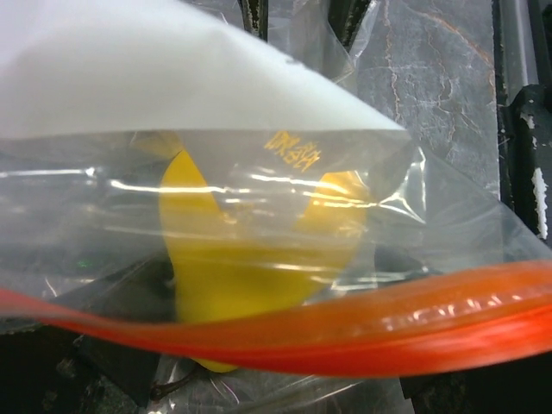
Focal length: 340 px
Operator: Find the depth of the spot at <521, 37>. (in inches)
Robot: About 10.5 inches
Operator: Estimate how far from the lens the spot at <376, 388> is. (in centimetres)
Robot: About 13.3 centimetres
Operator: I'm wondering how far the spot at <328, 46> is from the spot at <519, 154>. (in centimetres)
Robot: About 15.3 centimetres
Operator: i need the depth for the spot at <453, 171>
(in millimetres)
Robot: About 193 millimetres
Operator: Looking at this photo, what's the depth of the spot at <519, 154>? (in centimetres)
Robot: About 20.7 centimetres
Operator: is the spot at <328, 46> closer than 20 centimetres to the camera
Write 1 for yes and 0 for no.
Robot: 1
